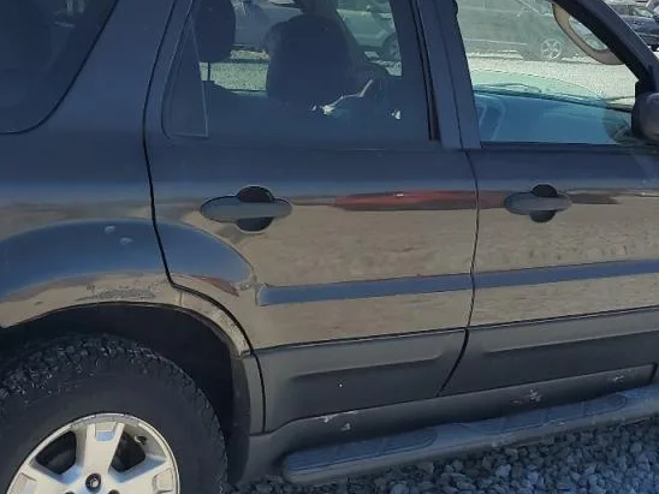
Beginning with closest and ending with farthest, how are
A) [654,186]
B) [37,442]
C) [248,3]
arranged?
[37,442] < [248,3] < [654,186]

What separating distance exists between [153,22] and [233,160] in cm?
40

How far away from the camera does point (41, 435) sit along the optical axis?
268cm

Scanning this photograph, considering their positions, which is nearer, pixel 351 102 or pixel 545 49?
pixel 351 102

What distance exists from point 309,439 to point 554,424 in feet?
2.94

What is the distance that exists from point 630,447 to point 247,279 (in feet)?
7.36

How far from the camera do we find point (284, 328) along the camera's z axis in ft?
10.2

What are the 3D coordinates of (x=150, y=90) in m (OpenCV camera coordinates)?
(-0.44, -0.39, 2.87)

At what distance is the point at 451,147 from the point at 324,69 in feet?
1.49

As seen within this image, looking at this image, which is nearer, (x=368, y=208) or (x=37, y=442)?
(x=37, y=442)

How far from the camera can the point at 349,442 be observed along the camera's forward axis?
11.3 feet

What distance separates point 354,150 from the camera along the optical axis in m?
3.26

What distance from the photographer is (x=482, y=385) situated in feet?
12.2

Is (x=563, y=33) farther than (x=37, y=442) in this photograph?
Yes

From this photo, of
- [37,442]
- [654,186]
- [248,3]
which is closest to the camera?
[37,442]

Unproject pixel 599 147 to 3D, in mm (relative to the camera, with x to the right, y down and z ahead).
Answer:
(864, -322, 3921)

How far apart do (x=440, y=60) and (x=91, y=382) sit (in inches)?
58.1

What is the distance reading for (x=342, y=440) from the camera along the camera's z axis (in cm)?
344

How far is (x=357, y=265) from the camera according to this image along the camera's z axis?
3.24 m

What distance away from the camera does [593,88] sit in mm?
4095

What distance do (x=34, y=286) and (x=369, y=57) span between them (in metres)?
1.30

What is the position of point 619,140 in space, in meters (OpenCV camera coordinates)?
(0.95, -0.35, 4.02)

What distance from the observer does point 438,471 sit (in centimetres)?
426
